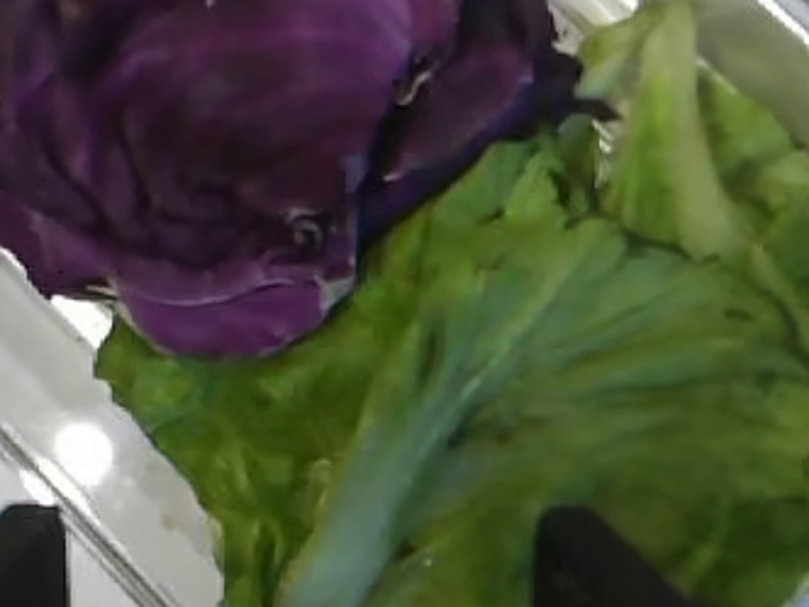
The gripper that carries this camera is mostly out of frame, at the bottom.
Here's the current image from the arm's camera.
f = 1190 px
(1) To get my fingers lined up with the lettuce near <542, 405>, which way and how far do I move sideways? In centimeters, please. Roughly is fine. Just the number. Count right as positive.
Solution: 4
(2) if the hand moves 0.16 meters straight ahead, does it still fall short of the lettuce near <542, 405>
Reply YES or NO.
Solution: NO
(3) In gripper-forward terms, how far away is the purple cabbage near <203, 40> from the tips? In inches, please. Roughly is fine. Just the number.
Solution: 4
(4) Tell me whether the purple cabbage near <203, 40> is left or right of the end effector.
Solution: left
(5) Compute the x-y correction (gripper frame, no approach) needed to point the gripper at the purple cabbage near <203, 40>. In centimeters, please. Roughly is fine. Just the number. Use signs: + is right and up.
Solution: (-2, 4)
